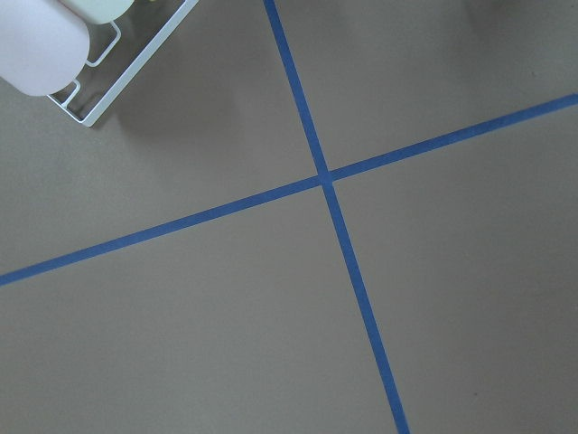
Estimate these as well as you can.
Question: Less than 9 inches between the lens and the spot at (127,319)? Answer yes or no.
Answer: no

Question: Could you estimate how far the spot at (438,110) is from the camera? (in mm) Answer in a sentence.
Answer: In camera coordinates, the spot at (438,110) has a depth of 376 millimetres.

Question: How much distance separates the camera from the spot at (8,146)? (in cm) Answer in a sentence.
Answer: The spot at (8,146) is at a depth of 41.5 centimetres.

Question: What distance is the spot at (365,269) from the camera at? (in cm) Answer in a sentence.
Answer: Relative to the camera, the spot at (365,269) sits at a depth of 37.2 centimetres.

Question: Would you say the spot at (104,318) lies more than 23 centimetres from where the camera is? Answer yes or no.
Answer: yes

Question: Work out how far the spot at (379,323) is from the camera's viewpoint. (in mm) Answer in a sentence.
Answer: In this image, the depth of the spot at (379,323) is roughly 368 millimetres.

